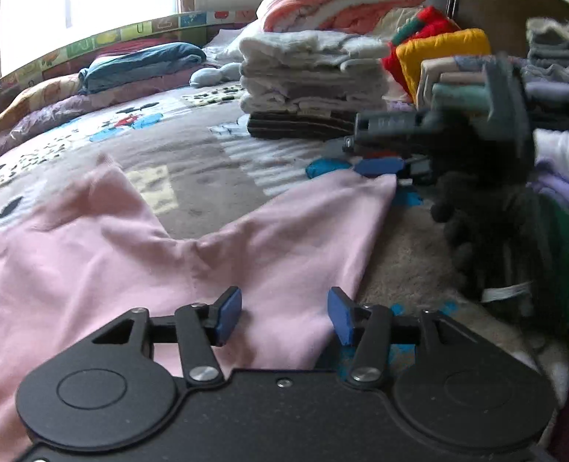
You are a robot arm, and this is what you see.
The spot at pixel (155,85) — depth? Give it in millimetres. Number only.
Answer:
924
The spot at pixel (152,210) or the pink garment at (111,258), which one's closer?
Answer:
pink garment at (111,258)
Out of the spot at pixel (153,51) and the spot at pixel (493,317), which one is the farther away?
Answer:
spot at pixel (153,51)
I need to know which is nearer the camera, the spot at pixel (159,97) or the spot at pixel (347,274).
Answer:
spot at pixel (347,274)
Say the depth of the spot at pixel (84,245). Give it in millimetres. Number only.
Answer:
197
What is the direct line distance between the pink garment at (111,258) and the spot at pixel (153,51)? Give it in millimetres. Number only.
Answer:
1181
